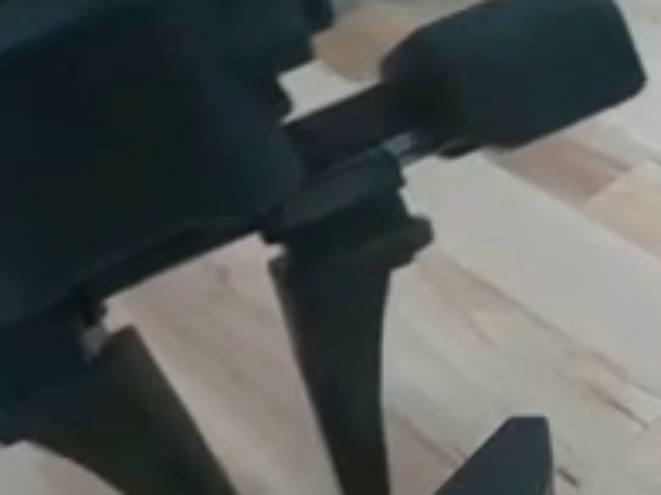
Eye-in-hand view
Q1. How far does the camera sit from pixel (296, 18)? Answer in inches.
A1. 5.8 in

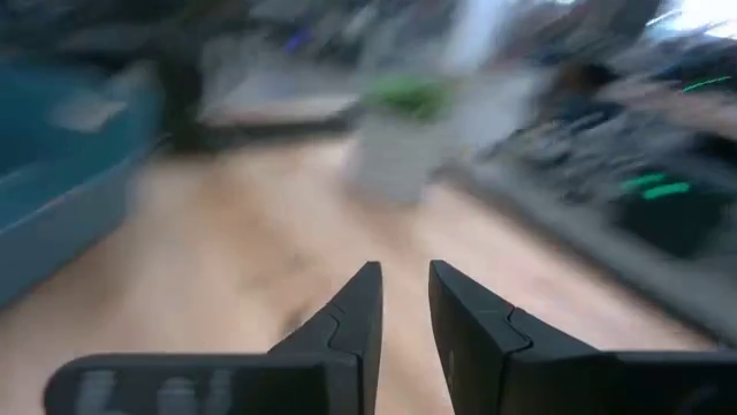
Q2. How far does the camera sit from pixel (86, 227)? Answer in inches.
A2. 14.4 in

